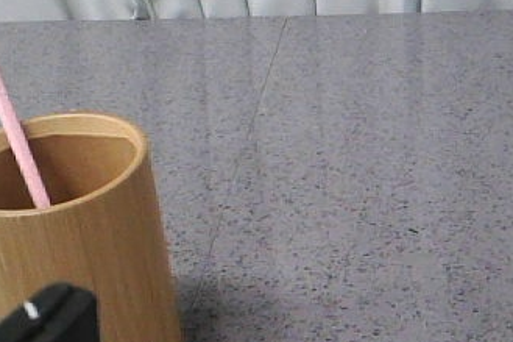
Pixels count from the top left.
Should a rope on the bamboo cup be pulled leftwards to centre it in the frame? No
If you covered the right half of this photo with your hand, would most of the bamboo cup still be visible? Yes
